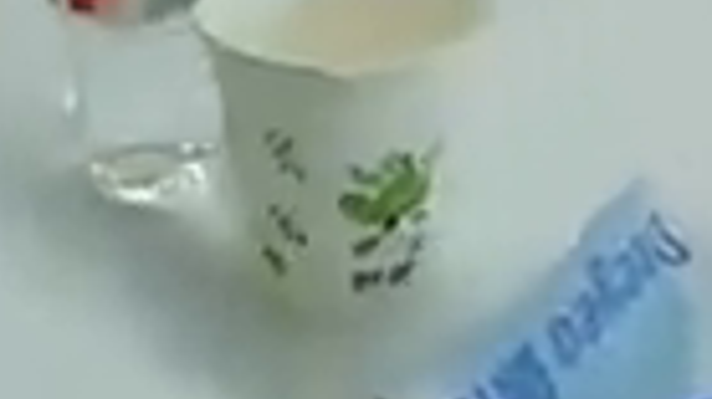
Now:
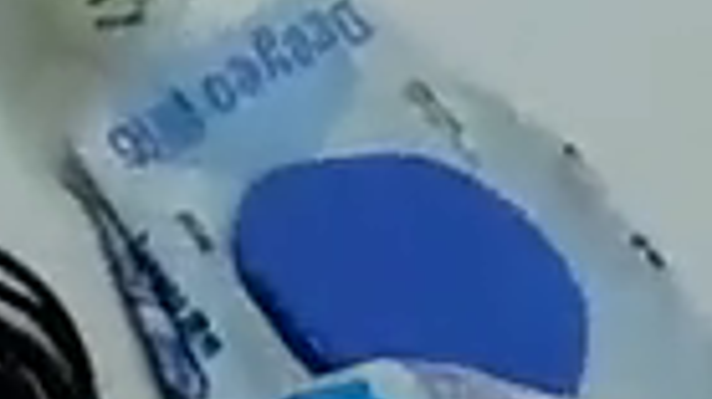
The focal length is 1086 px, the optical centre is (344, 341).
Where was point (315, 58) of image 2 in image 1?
[643, 288]
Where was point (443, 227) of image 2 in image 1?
out of view
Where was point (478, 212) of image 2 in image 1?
out of view
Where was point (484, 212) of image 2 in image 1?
out of view
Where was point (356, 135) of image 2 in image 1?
out of view
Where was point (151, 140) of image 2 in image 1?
out of view
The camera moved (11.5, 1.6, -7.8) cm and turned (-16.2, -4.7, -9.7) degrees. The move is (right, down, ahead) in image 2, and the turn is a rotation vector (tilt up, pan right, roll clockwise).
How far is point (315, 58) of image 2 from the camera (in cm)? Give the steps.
Match in image 1: (643, 288)
Lens distortion: too large to triangulate
Estimated depth ≈ 33.0 cm
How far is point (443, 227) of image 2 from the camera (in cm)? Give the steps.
Match in image 1: out of view, so can't triangulate
Estimated depth ≈ 29.8 cm
